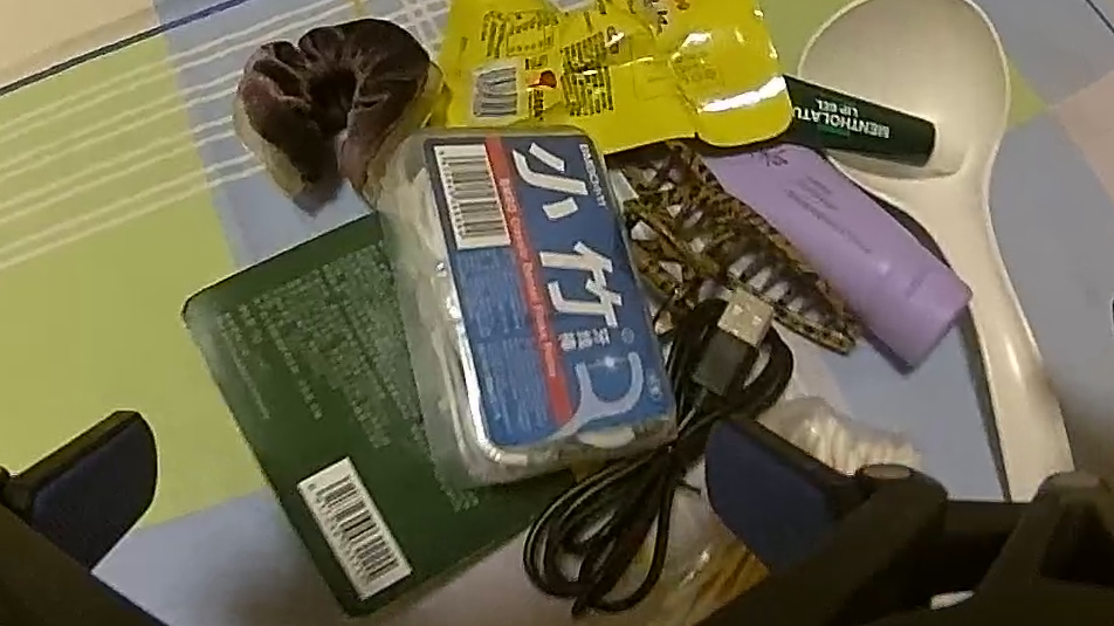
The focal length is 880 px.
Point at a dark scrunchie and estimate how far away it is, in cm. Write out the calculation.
Location: (346, 80)
Opposite edges: (278, 176), (371, 18)
Size in the image = sqrt((371 - 278)^2 + (176 - 18)^2) = 183 px
Physical size ≈ 5.6 cm
Depth = focal length * physical size / size in the image = 880 * 5.6 / 183 = 26.9 cm
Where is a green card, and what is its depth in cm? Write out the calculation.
Location: (302, 339)
Opposite edges: (283, 254), (466, 563)
Size in the image = sqrt((466 - 283)^2 + (563 - 254)^2) = 359 px
Physical size ≈ 8.9 cm
Depth = focal length * physical size / size in the image = 880 * 8.9 / 359 = 21.8 cm
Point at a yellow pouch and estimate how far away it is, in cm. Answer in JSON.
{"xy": [672, 54], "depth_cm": 25.7}
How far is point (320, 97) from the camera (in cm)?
24.8
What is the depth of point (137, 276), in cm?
26.1
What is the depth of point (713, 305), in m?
0.225
